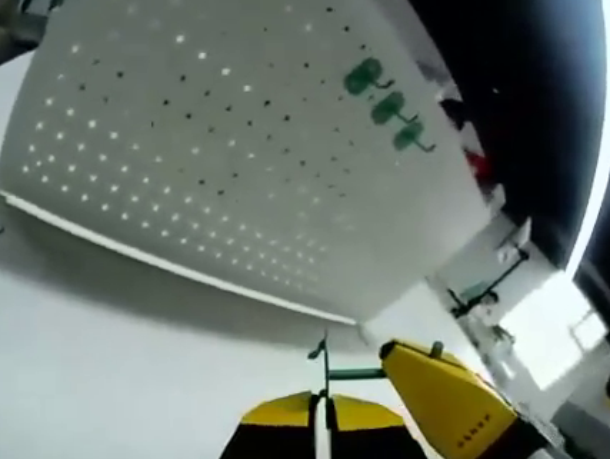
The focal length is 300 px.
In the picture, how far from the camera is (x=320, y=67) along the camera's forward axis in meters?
0.257

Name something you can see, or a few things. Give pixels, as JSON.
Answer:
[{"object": "green hook", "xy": [347, 372]}]

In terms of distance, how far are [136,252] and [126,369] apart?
14.9 centimetres

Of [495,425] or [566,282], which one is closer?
[495,425]

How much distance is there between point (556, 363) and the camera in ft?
10.976

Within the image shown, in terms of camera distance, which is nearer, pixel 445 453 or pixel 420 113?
pixel 445 453

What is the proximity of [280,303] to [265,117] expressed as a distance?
314 millimetres

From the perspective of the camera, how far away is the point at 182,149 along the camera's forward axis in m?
0.267

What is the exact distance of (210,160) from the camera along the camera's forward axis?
28.6cm

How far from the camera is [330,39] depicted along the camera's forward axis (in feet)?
0.784

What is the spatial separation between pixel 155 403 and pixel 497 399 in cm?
26.4

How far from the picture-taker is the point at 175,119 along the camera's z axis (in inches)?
9.63

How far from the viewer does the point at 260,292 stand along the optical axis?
452 millimetres

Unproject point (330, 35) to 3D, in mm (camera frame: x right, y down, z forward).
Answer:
(21, -178, 236)

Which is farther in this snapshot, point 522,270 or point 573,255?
point 522,270

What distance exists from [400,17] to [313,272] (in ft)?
10.317

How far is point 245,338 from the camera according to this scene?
0.372 m

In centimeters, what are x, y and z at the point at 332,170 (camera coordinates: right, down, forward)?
(3.1, -6.7, 34.4)
